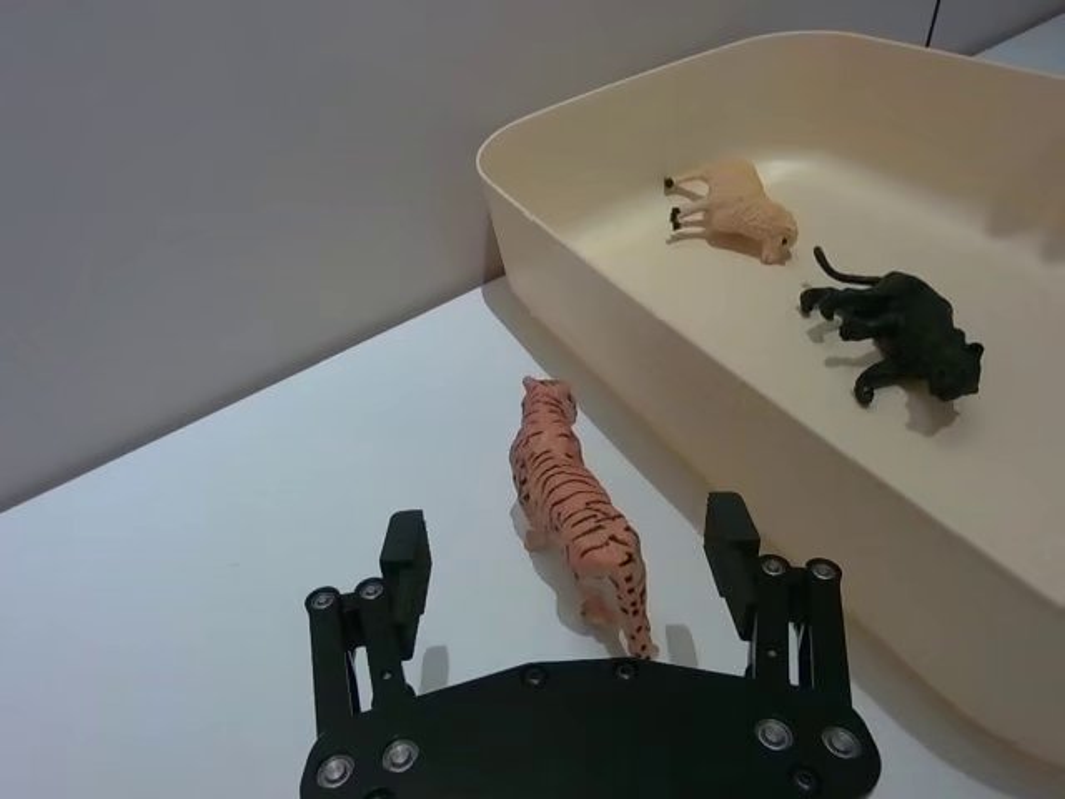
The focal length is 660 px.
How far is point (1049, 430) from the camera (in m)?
0.262
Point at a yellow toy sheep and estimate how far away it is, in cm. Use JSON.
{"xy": [734, 207], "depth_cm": 37.4}
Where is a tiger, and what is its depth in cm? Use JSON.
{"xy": [568, 506], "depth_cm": 21.5}
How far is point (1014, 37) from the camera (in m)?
0.549
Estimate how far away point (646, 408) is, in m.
0.281
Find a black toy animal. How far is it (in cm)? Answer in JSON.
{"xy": [901, 312], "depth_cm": 29.4}
